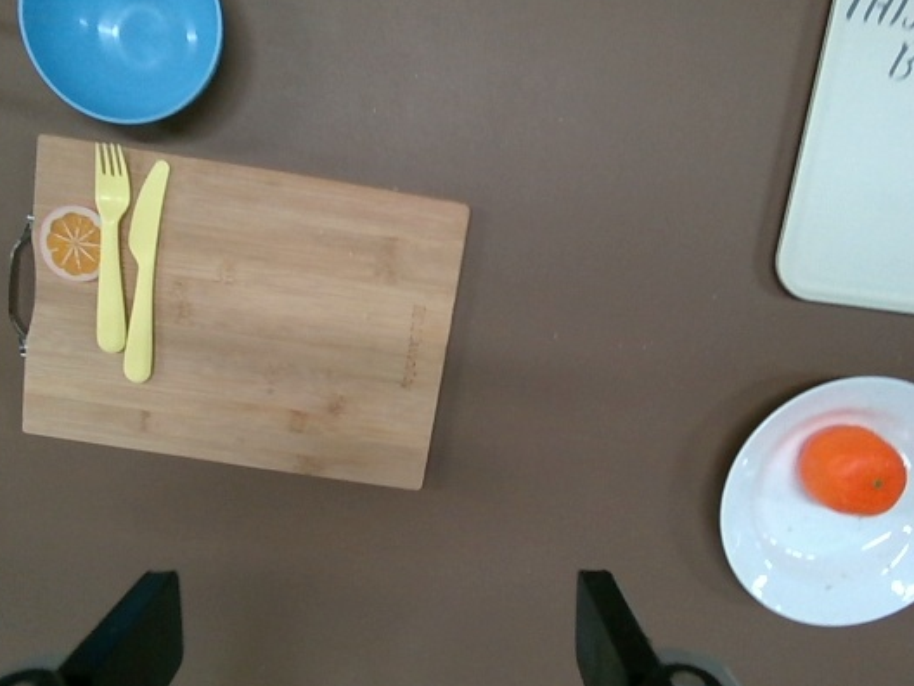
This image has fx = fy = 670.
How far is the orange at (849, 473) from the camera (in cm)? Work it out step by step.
True size ≈ 7.3 cm
Opposite edges: (832, 508), (872, 429)
Apparent size = √((872 − 832)² + (508 − 429)²) = 89 px
Depth = focal length × true size ÷ apparent size = 670 × 7.3 ÷ 89 = 55.0 cm
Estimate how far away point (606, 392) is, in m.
0.564
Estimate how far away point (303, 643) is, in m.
0.597
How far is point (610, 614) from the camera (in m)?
0.127
